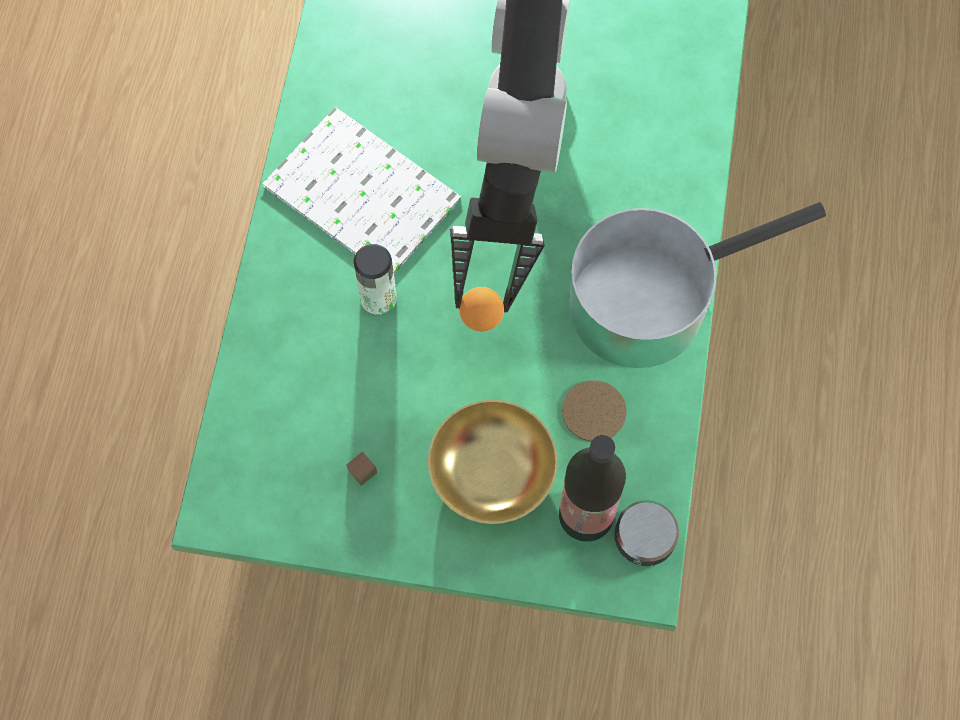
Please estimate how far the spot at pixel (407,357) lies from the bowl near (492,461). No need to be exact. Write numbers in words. Twenty centimetres.
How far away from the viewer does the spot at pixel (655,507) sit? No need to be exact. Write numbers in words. Two hundred one centimetres.
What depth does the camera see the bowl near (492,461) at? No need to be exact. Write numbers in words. Two hundred seven centimetres.
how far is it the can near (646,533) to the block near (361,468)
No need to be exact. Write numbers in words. Forty centimetres.
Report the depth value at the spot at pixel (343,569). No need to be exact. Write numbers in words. Two hundred two centimetres.
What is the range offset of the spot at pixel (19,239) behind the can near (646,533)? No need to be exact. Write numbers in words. Ninety-three centimetres.
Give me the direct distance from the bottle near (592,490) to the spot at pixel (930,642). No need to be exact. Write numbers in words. One hundred nine centimetres.
